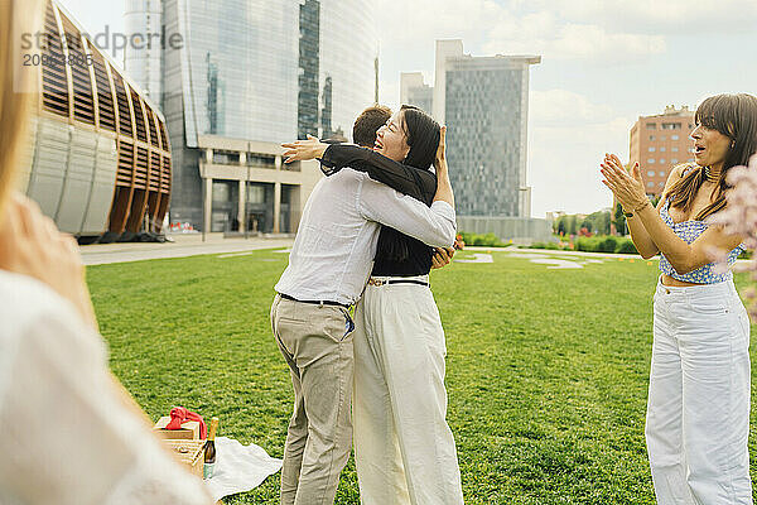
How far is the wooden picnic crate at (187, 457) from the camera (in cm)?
337.4
